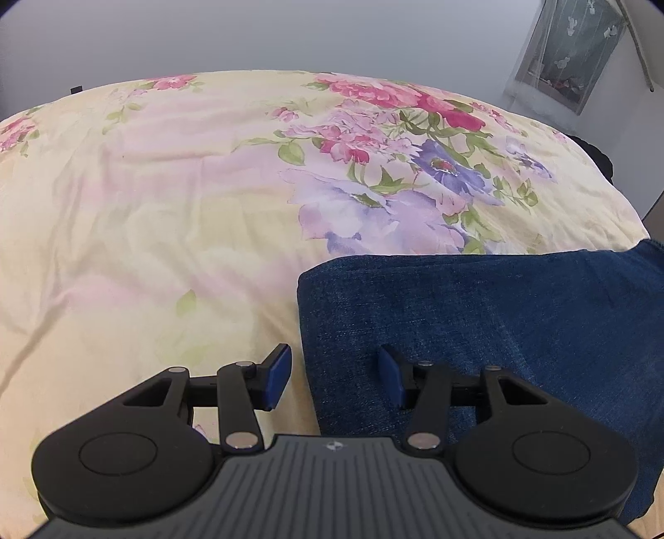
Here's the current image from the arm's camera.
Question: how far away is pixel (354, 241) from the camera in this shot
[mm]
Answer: Pixel (354, 241) lies at roughly 226 millimeters from the camera.

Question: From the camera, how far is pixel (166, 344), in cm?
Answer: Pixel (166, 344) appears at a camera distance of 16 centimeters.

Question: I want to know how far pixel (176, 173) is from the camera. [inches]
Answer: From the lens, pixel (176, 173) is about 9 inches away.

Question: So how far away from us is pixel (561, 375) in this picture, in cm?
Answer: Pixel (561, 375) has a depth from the camera of 18 centimeters.

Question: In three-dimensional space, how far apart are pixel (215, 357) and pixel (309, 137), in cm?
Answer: The real-world distance between pixel (215, 357) and pixel (309, 137) is approximately 23 centimeters.

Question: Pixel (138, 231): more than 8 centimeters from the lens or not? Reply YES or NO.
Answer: YES.

